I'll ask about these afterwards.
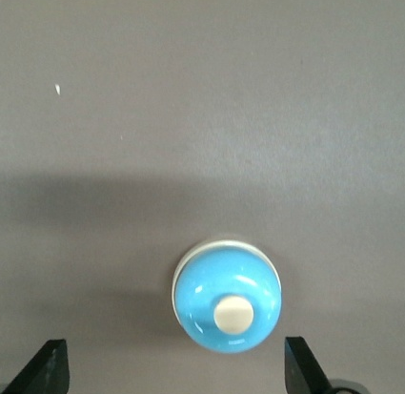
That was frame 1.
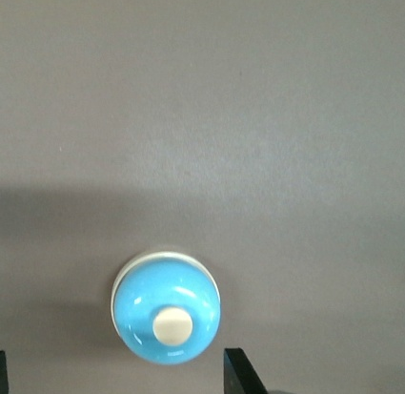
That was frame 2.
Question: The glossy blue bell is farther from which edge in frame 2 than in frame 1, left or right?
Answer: right

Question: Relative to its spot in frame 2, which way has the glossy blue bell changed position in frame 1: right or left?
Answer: right

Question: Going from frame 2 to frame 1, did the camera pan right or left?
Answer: left

